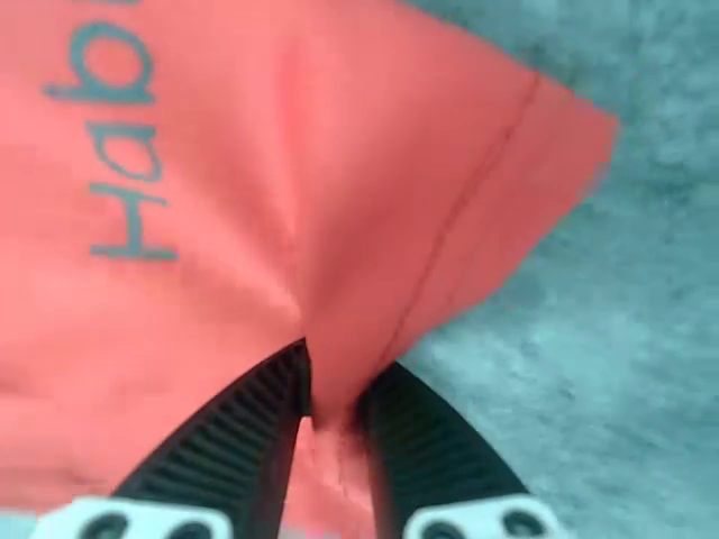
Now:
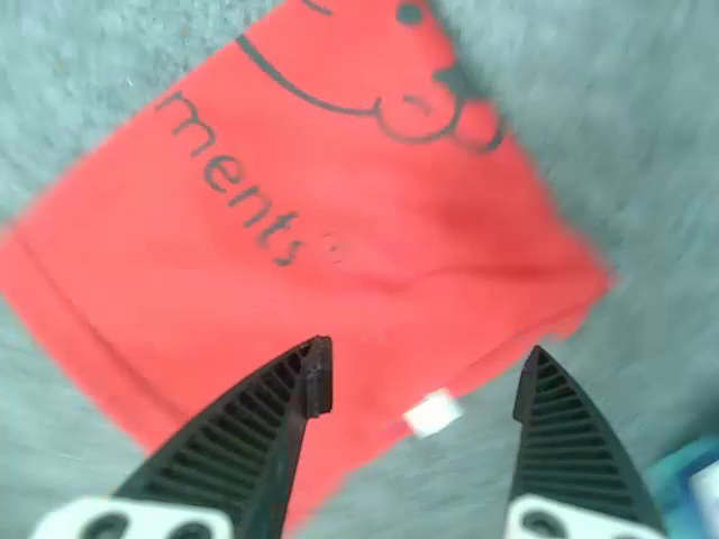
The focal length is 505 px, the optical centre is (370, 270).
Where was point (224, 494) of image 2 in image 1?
on the gripper
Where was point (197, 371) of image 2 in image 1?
[61, 386]
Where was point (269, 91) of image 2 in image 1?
out of view
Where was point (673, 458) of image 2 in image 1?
out of view
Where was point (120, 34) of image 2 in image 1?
out of view
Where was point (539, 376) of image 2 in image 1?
on the gripper
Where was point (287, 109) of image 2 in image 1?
out of view
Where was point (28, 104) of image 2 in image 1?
out of view
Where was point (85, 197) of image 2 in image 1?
out of view
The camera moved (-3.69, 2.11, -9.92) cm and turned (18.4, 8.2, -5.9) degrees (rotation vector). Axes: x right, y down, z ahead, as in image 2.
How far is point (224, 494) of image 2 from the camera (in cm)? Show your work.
Same point in image 1: it moves with the camera, so can't triangulate
Depth by eye ~ 8.0 cm
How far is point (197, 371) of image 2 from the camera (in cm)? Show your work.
Same point in image 1: (61, 386)
Lens distortion: small
With the camera's turn undone = (61, 386) rotated by (-18.4, -8.2, 5.9) degrees = (-127, 557)
Shift in x = -127 - 197 = -324 px
Pixels from centre = -127 - 370 = -497 px
Depth = (focal length * move right - pixels from centre * move ahead) / shift = (505 * (-3.69) - (-497) * (-9.92)) / (-324) = (-1863.45 - 4930.24) / (-324) = -6793.69 / (-324) = 21.0 cm
